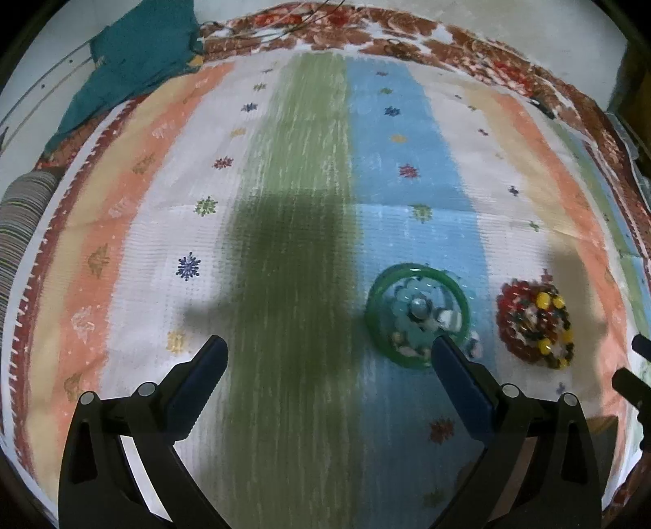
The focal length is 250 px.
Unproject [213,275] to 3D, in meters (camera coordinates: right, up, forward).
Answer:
(-0.087, -0.005, 0.173)

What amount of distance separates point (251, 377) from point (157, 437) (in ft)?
0.337

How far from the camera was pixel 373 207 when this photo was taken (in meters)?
0.206

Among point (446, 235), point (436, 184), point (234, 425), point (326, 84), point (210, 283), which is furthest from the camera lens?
point (326, 84)

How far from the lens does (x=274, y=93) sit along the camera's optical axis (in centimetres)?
28.2

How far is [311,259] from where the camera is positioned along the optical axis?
0.183 meters

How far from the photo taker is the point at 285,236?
7.47 inches

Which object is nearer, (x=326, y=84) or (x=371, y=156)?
(x=371, y=156)

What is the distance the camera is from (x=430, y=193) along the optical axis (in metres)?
0.216

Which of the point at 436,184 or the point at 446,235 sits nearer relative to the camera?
the point at 446,235

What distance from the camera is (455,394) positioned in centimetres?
8.0

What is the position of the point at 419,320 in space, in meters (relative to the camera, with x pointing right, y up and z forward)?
(0.064, -0.037, 0.167)

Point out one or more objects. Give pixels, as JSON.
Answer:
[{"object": "striped cushion", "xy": [20, 228]}, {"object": "green bangle", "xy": [416, 315]}, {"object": "teal cloth", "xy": [134, 61]}]

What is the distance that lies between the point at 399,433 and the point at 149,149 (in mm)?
399

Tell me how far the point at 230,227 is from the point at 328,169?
0.104 m

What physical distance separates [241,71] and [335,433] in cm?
52.0

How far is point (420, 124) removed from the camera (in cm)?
26.4

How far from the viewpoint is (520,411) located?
0.163 feet
